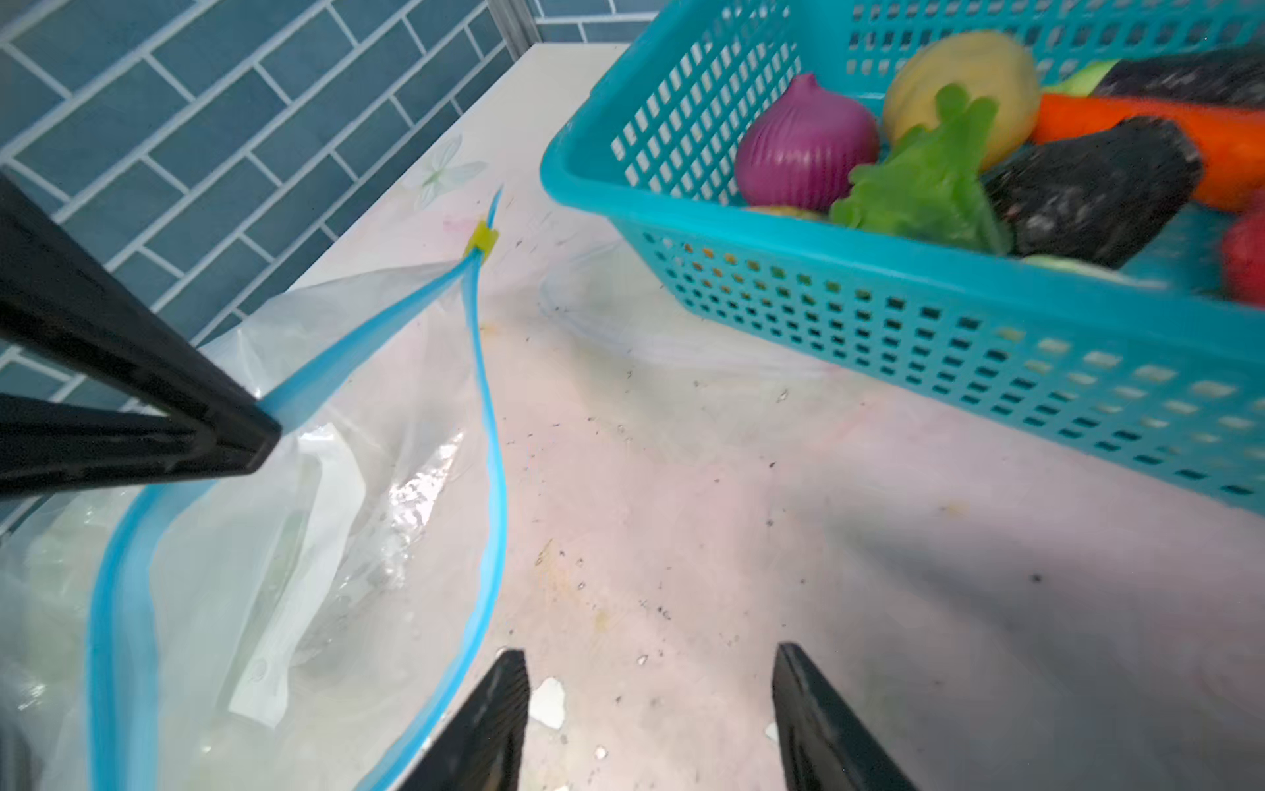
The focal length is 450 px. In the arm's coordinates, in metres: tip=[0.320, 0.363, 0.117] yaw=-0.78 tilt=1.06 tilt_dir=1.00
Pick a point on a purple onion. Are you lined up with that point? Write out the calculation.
Purple onion: pixel (814, 136)
Where the gripper would land if lowered vertically: (729, 687)
Gap right in the image ≈ 0.079 m
Gap up in the image ≈ 0.223 m
Image right, in the arm's axes = (cos(yaw), sin(yaw)) = (cos(-0.78), sin(-0.78)) = (0.711, -0.703)
Image up, in the arm's axes = (-sin(yaw), cos(yaw)) = (0.703, 0.711)
Move = gap right × image right + gap up × image up = 0.079 × (0.711, -0.703) + 0.223 × (0.703, 0.711) = (0.213, 0.103) m
New position = tip + move = (0.320, 0.363) + (0.213, 0.103) = (0.533, 0.466) m
Distance to move = √(0.213² + 0.103²) = 0.237 m
Lined up (within 0.02 m)? 0.237 ≥ 0.02, so no
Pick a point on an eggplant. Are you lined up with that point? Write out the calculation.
Eggplant: pixel (1153, 80)
Where the gripper would land if lowered vertically: (729, 687)
Gap right in the image ≈ 0.233 m
Gap up in the image ≈ 0.231 m
Image right, in the arm's axes = (cos(yaw), sin(yaw)) = (cos(-0.78), sin(-0.78)) = (0.711, -0.703)
Image up, in the arm's axes = (-sin(yaw), cos(yaw)) = (0.703, 0.711)
Move = gap right × image right + gap up × image up = 0.233 × (0.711, -0.703) + 0.231 × (0.703, 0.711) = (0.328, 0.000) m
New position = tip + move = (0.320, 0.363) + (0.328, 0.000) = (0.648, 0.363) m
Distance to move = √(0.328² + 0.000²) = 0.328 m
Lined up (within 0.02 m)? 0.328 ≥ 0.02, so no
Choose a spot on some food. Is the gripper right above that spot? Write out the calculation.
Food: pixel (1087, 196)
Where the gripper would land if lowered vertically: (729, 687)
Gap right in the image ≈ 0.161 m
Gap up in the image ≈ 0.145 m
Image right, in the arm's axes = (cos(yaw), sin(yaw)) = (cos(-0.78), sin(-0.78)) = (0.711, -0.703)
Image up, in the arm's axes = (-sin(yaw), cos(yaw)) = (0.703, 0.711)
Move = gap right × image right + gap up × image up = 0.161 × (0.711, -0.703) + 0.145 × (0.703, 0.711) = (0.216, -0.010) m
New position = tip + move = (0.320, 0.363) + (0.216, -0.010) = (0.536, 0.353) m
Distance to move = √(0.216² + (-0.010)²) = 0.216 m
Lined up (within 0.02 m)? 0.216 ≥ 0.02, so no
